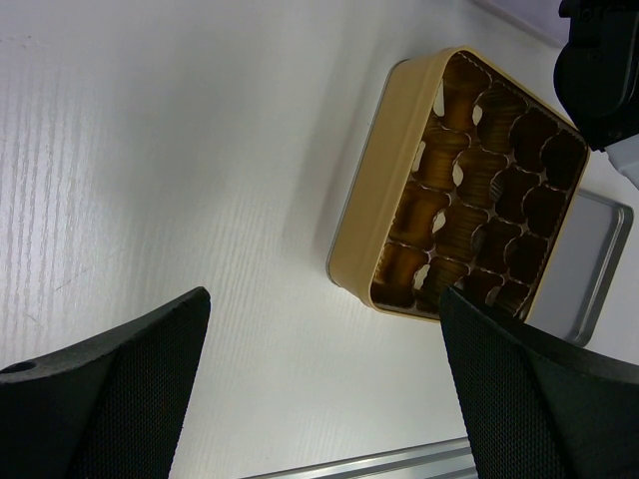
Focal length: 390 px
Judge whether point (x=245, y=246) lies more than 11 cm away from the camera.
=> Yes
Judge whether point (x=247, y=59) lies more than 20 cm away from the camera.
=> Yes
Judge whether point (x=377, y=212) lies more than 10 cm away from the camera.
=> Yes
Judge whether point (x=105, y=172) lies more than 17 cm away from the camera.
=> Yes
